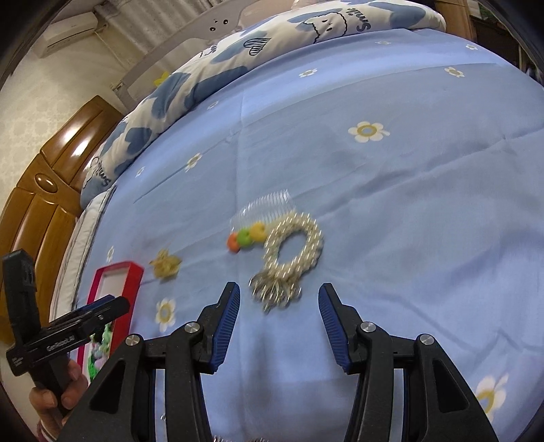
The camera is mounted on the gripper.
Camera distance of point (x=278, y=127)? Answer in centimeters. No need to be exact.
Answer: 30 cm.
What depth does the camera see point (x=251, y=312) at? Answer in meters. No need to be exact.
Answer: 0.17 m.
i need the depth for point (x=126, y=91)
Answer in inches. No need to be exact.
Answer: 41 in.
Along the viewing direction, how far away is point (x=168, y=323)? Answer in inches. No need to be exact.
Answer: 8 in.
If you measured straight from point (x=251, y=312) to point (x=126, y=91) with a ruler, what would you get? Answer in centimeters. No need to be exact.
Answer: 190 cm.
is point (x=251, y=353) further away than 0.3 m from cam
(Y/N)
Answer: N.
